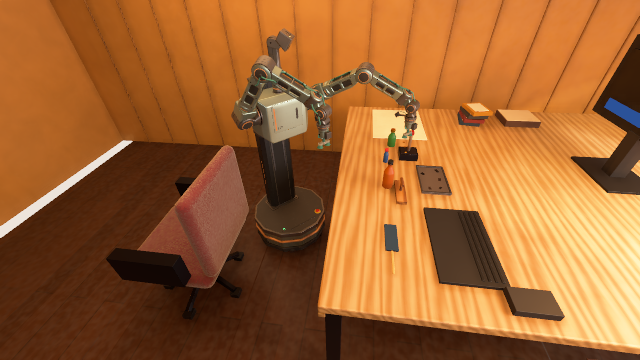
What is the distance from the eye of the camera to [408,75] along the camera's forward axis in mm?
2701

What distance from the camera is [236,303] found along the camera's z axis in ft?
6.080

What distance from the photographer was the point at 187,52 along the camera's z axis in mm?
2878

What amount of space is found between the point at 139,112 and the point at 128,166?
2.329ft

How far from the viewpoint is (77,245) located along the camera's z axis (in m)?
2.293

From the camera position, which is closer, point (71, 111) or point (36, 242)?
point (36, 242)

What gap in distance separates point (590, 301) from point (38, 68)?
4.431 m

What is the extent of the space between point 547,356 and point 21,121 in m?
4.513

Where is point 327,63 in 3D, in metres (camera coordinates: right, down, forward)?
(0.075, -1.163, 2.743)

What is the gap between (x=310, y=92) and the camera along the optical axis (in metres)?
1.285

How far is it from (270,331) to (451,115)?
7.153 feet

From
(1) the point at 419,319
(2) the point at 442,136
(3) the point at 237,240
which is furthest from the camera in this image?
(3) the point at 237,240

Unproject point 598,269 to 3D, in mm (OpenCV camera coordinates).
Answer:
(1169, 376, 1153)

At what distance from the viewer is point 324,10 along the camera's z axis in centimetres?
247.0

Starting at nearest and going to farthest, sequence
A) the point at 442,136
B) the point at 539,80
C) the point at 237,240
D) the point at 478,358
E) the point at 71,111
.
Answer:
the point at 478,358 < the point at 442,136 < the point at 237,240 < the point at 539,80 < the point at 71,111

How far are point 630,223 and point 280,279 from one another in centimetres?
198.5

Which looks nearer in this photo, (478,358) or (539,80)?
(478,358)

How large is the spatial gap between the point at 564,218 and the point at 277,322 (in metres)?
1.702

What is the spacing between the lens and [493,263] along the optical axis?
1.170 m

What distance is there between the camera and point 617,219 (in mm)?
1372

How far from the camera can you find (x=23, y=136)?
262.1 centimetres

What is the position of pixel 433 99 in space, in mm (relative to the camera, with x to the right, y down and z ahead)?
(1159, -822, 2807)

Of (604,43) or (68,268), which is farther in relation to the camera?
(604,43)
